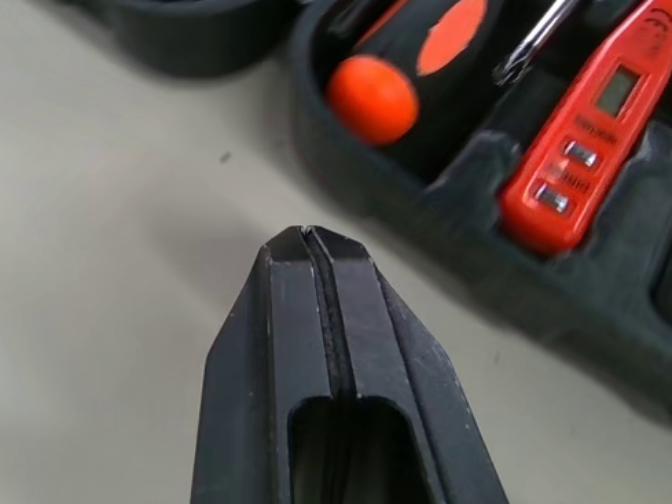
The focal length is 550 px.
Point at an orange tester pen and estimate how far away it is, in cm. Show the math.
Position in the image: (599, 133)
Edges: (572, 83), (645, 124)
Apparent span = √((645 - 572)² + (124 - 83)²) = 84 px
Real span ≈ 1.8 cm
Depth = focal length · real span / apparent span = 550 · 1.8 / 84 = 11.8 cm
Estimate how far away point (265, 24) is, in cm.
13.5
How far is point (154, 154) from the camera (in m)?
0.137
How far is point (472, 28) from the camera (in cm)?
12.8
